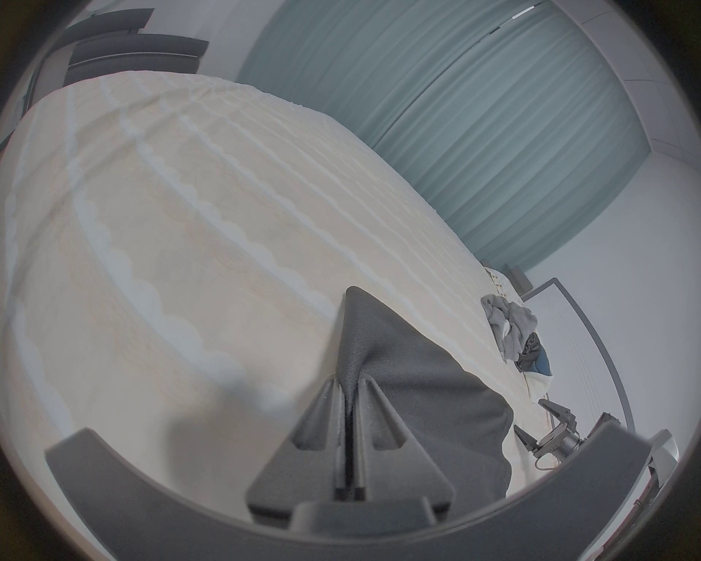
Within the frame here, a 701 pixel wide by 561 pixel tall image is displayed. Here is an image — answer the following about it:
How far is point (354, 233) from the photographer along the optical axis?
0.765 feet

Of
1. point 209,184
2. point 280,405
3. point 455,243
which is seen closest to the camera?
point 280,405

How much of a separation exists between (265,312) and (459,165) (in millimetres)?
1564

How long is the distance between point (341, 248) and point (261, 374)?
0.14 meters

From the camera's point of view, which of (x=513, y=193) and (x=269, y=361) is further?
(x=513, y=193)

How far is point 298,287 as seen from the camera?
0.14m

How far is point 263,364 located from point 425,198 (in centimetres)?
154.4

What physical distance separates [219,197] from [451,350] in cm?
31.4

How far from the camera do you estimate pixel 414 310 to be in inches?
8.73

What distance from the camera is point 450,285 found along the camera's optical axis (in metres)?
0.38

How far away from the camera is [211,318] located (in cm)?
8.8

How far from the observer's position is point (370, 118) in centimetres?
110.8

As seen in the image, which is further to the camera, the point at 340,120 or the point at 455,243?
the point at 340,120

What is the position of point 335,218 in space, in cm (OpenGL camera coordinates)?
(-1.8, 7.6, -22.4)

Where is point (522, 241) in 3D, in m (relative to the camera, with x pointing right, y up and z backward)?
(1.451, 0.331, -1.228)

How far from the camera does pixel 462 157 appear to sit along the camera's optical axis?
3.528 ft

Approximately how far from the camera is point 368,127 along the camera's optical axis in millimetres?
1148

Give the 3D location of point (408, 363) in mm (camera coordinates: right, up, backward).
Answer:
(44, -62, -132)

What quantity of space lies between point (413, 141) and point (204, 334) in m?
1.55

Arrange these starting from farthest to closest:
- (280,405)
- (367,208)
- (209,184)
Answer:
(367,208), (209,184), (280,405)

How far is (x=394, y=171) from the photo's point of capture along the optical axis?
3.219 feet

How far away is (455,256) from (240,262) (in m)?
0.69

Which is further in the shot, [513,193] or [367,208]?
[513,193]
